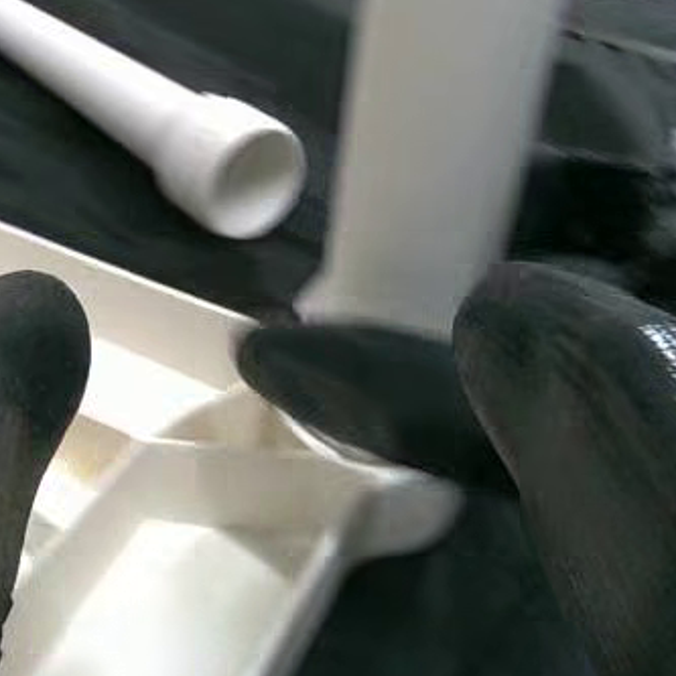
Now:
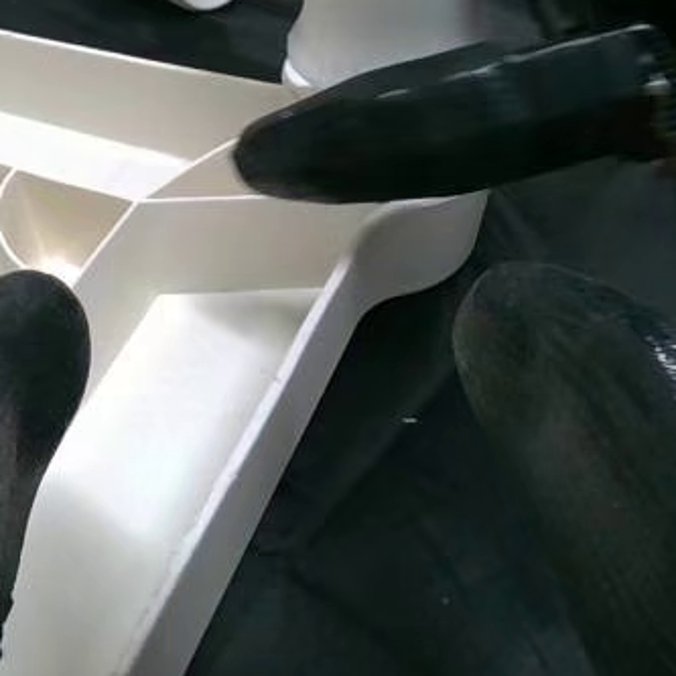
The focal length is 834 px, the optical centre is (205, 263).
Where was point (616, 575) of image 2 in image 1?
on the gripper
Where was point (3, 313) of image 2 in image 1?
on the gripper
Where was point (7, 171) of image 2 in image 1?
hidden
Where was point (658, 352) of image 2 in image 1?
on the gripper
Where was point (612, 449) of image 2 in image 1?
on the gripper
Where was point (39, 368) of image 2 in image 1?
on the gripper
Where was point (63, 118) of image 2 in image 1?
hidden
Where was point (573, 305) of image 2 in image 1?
on the gripper
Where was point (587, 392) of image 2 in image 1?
on the gripper
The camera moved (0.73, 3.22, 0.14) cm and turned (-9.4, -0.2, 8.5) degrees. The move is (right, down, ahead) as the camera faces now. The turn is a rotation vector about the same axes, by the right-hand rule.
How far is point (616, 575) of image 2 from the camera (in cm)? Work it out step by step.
Same point in image 1: it moves with the camera, so can't triangulate
Depth by eye: about 6.9 cm
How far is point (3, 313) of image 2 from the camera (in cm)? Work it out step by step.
Same point in image 1: it moves with the camera, so can't triangulate
Depth by eye: about 8.3 cm
